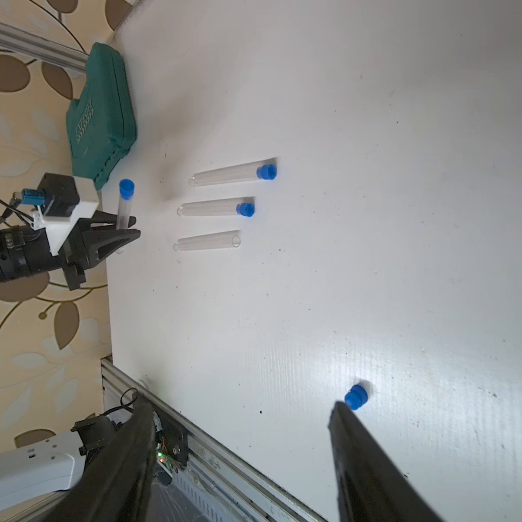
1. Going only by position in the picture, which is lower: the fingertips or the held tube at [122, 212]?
The fingertips
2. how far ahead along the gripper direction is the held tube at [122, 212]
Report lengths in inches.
Roughly 13.8 inches
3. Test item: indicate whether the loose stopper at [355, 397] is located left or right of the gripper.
Right
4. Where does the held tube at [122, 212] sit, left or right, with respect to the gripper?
Left
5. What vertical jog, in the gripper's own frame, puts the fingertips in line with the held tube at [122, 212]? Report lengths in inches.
Down 2.0 inches
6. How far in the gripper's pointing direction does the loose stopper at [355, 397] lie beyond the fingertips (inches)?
Roughly 5.0 inches
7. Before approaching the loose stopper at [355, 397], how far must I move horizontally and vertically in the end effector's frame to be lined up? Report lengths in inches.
Right 4.3 inches, then down 5.6 inches
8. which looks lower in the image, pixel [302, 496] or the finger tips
Pixel [302, 496]
